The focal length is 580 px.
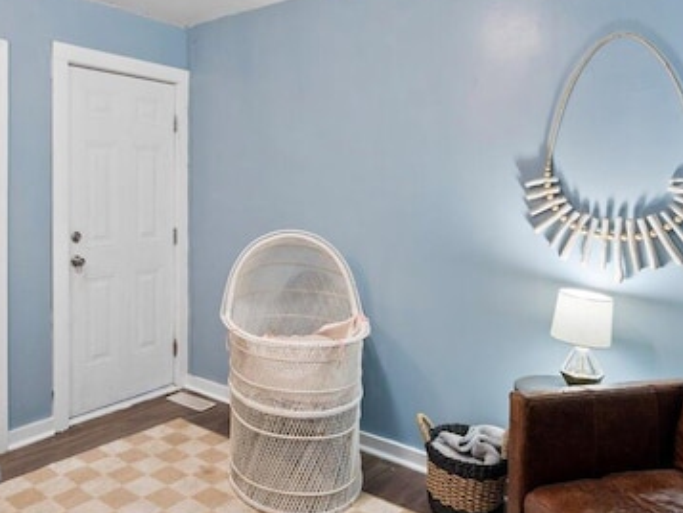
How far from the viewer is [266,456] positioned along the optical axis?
2461 millimetres

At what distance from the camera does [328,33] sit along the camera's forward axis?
2939mm

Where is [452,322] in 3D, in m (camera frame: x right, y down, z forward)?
(0.48, 0.28, 2.76)

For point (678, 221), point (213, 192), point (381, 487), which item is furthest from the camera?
point (213, 192)

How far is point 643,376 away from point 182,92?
2.75 m

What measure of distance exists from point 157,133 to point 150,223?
546 millimetres

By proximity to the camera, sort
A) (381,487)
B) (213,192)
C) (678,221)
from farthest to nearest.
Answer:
(213,192)
(381,487)
(678,221)

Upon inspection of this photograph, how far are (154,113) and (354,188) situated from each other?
4.37 ft

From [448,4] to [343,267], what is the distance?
1.26 meters

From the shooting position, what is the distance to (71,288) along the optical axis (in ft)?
9.85

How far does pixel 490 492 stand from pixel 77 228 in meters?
2.29

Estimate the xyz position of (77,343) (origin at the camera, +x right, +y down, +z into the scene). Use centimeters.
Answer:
(-145, 47, 308)

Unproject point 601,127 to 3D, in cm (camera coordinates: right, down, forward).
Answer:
(96, -50, 233)

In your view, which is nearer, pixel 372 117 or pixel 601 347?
pixel 601 347

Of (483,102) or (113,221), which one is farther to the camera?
(113,221)

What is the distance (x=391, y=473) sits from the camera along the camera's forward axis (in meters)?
2.85

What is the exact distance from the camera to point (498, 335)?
2.65m

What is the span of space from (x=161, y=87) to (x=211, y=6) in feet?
1.90

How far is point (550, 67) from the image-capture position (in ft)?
7.91

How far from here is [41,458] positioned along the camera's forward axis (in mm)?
2714

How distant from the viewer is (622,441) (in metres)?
1.96

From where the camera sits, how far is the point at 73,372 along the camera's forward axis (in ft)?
10.1

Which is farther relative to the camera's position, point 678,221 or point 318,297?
point 318,297
